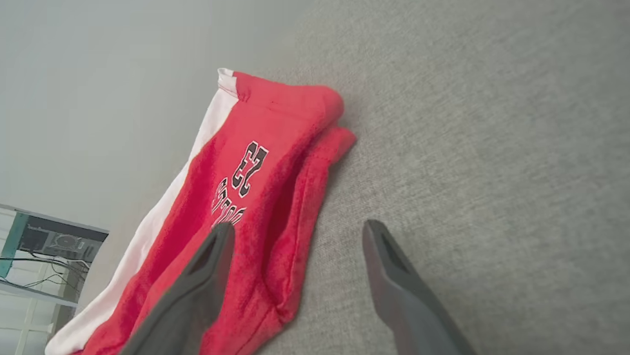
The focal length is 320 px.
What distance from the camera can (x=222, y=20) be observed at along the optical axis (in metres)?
0.54

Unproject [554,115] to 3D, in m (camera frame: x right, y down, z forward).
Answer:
(0.067, -0.017, 0.093)

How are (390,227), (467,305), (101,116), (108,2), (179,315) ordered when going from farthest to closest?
(101,116) → (108,2) → (390,227) → (467,305) → (179,315)

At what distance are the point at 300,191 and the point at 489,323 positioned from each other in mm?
88

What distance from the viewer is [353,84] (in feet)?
0.56

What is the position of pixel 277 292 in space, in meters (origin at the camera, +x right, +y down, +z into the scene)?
(-0.017, 0.053, 0.141)

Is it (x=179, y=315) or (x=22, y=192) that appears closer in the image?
(x=179, y=315)

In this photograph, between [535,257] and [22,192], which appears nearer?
[535,257]

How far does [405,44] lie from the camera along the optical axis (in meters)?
0.15

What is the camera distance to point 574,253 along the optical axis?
7.8 cm

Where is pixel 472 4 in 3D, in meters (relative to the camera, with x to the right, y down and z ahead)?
(0.061, -0.067, 0.131)

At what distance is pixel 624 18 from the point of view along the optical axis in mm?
88

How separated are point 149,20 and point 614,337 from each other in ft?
2.09

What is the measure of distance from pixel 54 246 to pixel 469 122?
5.735 ft

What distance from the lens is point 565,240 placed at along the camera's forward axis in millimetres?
81

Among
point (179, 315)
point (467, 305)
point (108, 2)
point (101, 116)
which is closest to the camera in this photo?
point (179, 315)

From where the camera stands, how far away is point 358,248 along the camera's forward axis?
12.7 centimetres

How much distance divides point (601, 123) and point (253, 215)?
12.4cm

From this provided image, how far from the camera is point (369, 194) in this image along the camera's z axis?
13.3 cm

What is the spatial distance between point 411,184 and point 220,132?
16.3 cm

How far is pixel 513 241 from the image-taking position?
0.290ft
